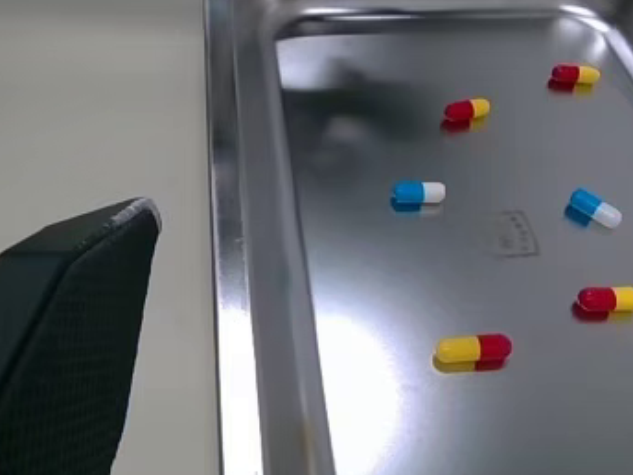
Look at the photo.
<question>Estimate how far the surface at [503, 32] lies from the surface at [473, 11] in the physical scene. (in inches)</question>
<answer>0.7in.</answer>
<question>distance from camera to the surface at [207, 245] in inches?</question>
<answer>9.3in.</answer>
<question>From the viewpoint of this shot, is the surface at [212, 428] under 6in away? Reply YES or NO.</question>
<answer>NO.</answer>
